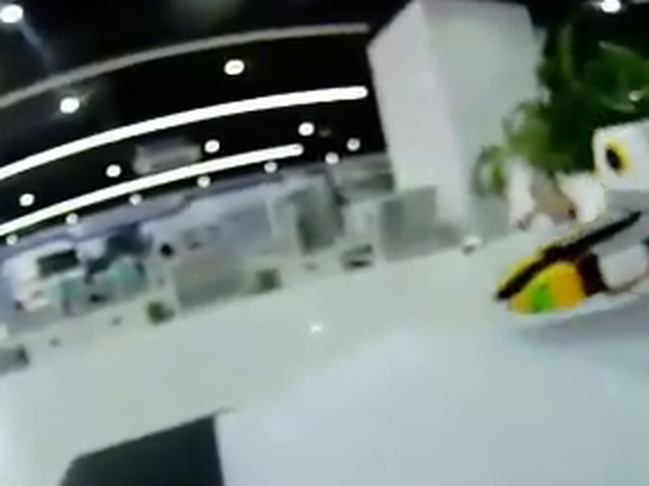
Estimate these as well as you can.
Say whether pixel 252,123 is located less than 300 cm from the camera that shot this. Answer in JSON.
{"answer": false}
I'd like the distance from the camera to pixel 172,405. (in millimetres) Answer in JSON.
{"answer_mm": 382}
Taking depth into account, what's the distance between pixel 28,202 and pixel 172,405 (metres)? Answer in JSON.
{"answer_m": 5.800}
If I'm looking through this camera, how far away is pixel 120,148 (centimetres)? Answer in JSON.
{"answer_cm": 512.0}
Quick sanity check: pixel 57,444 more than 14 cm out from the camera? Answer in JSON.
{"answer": true}
